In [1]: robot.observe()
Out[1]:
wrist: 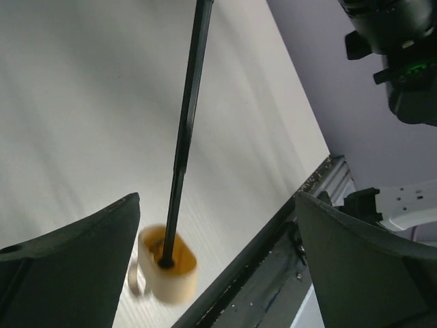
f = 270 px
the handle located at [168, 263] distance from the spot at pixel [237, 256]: 253 mm.
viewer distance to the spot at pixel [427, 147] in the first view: 670 mm.
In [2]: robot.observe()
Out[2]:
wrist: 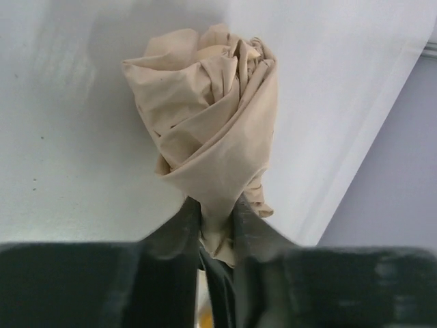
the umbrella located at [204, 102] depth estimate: 106 mm.
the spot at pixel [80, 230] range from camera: 121 mm.
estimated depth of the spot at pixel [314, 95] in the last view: 261 mm.
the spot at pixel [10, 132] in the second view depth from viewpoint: 84 mm.
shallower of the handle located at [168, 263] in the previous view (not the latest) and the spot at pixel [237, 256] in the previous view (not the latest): The handle located at [168, 263] in the previous view (not the latest).
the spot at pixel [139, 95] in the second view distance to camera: 104 mm.
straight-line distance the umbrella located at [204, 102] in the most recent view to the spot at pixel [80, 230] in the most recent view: 81 mm.
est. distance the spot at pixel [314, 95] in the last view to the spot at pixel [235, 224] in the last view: 205 mm.
